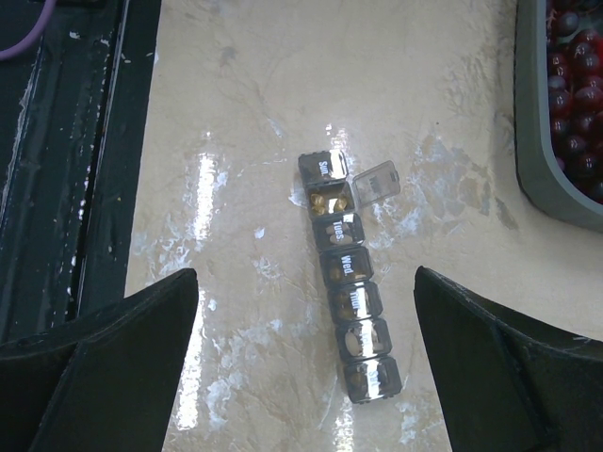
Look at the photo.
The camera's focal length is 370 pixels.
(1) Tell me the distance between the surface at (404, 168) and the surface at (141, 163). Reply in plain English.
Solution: About 23.6 cm apart.
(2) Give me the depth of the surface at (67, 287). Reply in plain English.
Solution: It's 29.2 cm away.
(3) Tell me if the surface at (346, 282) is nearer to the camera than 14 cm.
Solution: no
